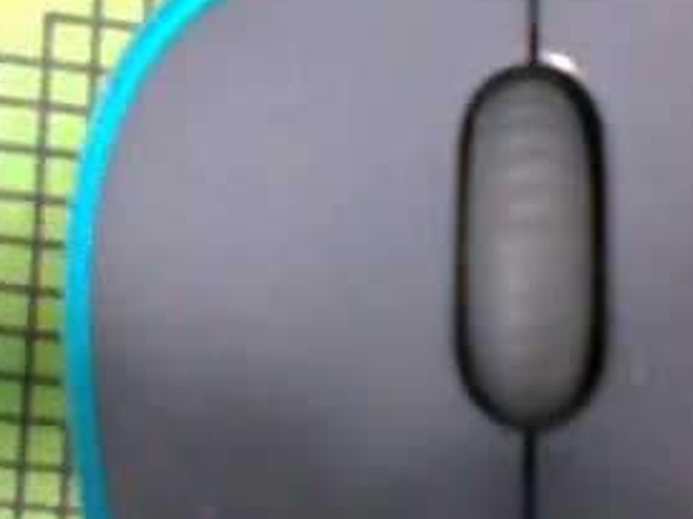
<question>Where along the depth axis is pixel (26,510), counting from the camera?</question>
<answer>Maybe 11.8cm.</answer>
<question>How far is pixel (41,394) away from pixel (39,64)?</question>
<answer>That's roughly 2.5cm.</answer>
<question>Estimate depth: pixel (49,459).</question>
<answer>Looks like 11.7cm.</answer>
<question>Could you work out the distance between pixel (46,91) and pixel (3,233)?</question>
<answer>Roughly 1.1cm in a straight line.</answer>
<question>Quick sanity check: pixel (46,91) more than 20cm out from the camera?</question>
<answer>no</answer>
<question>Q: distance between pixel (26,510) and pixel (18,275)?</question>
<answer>Straight line: 1.8cm.</answer>
